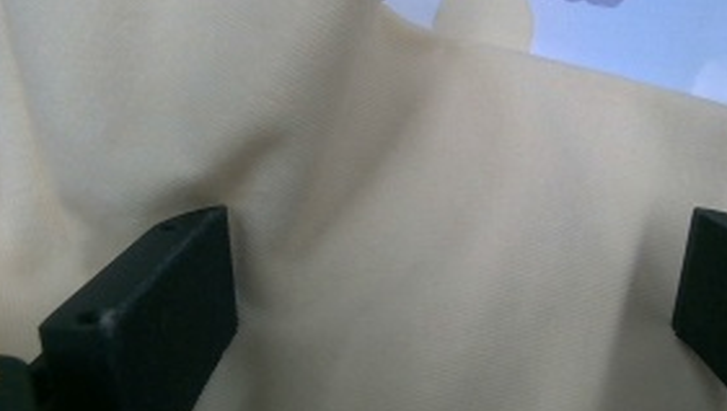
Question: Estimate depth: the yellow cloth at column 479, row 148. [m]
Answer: 0.111 m, roughly.

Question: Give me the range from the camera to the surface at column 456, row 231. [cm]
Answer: Approximately 9.3 cm.

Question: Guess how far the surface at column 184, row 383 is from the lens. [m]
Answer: Somewhere near 0.076 m.

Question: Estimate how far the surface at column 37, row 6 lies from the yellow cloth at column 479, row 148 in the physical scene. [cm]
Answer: Best guess: 7.9 cm.

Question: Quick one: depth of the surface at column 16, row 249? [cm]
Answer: Depth: 9.7 cm.

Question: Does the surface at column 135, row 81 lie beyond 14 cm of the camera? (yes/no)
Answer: no

